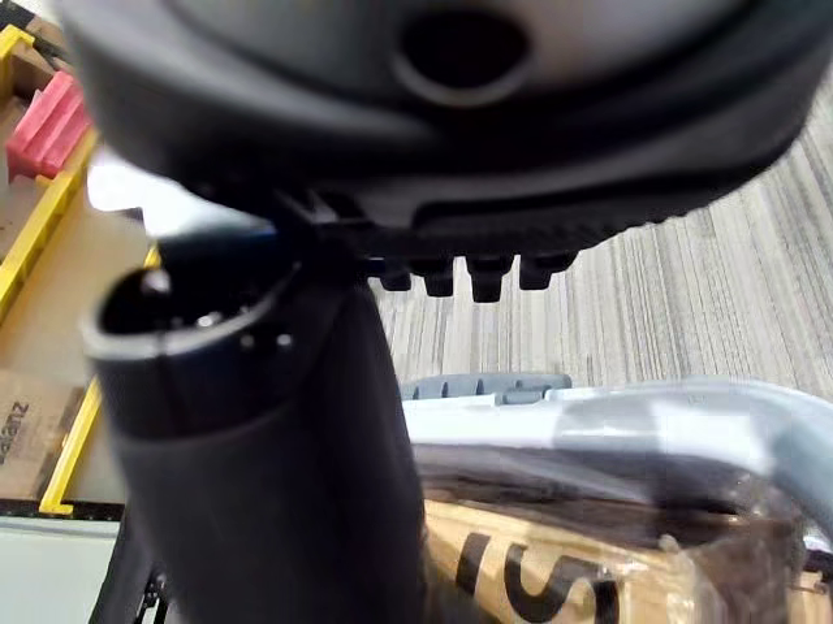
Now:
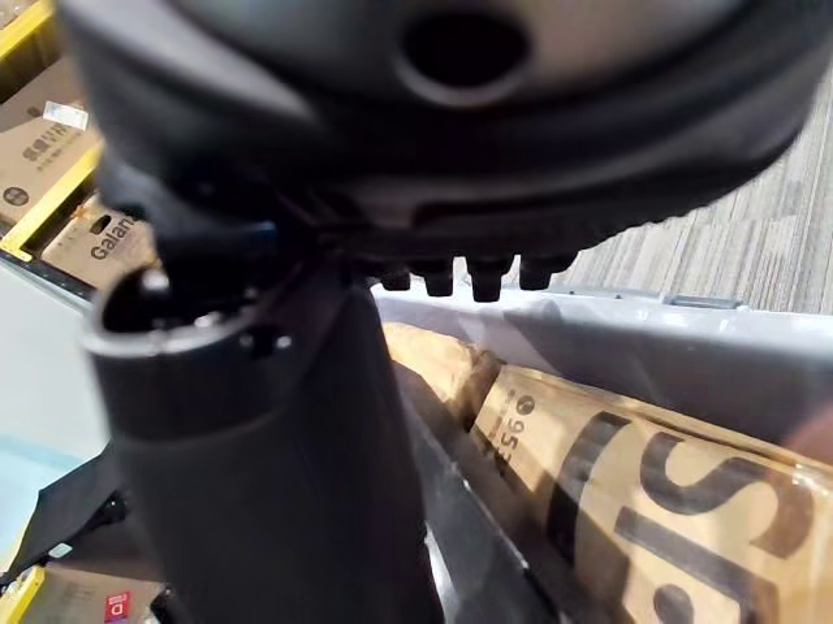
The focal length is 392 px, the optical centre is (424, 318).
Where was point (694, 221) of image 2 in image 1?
hidden
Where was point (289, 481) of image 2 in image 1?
on the gripper
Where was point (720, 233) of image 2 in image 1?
hidden
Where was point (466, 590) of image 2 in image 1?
out of view
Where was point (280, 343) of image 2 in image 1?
on the gripper
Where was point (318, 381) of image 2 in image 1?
on the gripper
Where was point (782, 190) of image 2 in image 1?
hidden
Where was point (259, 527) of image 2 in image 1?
on the gripper
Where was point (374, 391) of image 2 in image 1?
on the gripper
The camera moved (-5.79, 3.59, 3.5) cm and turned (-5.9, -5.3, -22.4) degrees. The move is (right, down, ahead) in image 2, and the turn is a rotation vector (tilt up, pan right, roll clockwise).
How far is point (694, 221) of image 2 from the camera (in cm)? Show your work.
In image 1: hidden, so can't triangulate
Estimated depth ≈ 67.8 cm
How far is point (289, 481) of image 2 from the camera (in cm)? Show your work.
In image 1: it moves with the camera, so can't triangulate
Estimated depth ≈ 6.0 cm
